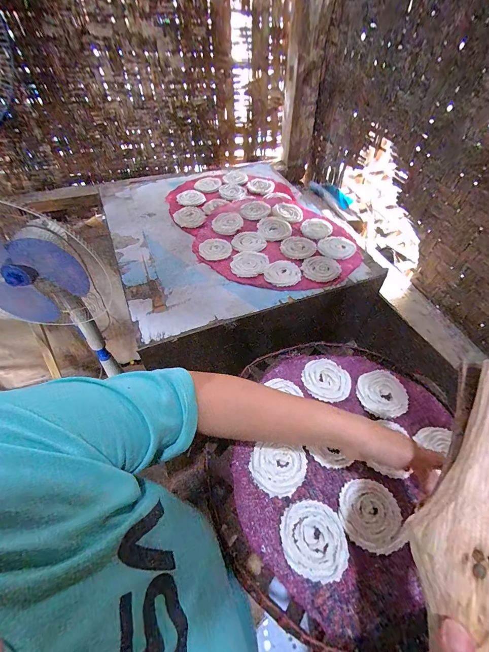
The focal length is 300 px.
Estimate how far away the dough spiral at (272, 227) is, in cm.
70.9
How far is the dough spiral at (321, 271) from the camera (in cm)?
62.4
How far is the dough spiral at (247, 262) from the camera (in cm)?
62.8
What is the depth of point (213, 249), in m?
0.66
